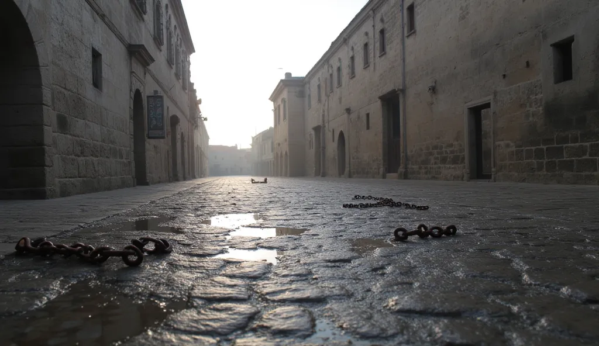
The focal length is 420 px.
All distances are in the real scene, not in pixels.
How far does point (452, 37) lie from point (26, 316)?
14.2 m

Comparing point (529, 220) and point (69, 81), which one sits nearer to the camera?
point (529, 220)

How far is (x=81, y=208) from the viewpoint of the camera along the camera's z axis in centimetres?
516

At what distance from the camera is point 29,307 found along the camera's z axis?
5.11 feet

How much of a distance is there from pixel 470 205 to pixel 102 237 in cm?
430

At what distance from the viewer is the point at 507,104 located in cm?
1106

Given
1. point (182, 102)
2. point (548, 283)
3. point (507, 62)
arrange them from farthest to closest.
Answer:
point (182, 102) > point (507, 62) > point (548, 283)

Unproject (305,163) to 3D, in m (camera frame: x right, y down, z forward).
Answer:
(0.53, -0.83, 35.53)

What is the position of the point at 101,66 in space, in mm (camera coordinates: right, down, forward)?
(-4518, -2436, 9477)

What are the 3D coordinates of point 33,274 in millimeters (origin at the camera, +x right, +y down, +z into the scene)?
(-1293, 496, 2020)

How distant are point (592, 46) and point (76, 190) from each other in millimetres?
10682

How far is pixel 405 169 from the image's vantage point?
664 inches

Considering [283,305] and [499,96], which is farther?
[499,96]

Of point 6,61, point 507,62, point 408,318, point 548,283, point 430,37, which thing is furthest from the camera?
point 430,37

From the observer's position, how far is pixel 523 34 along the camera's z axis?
33.9ft

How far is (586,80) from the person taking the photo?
870 cm

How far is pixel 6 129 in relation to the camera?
6688mm

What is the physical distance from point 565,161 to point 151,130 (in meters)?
11.7

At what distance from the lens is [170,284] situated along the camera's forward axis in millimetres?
1858

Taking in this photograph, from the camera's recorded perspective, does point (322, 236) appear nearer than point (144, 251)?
No

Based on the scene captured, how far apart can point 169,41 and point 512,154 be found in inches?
608

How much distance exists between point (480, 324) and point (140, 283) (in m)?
1.40

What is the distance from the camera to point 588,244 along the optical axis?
2631 mm
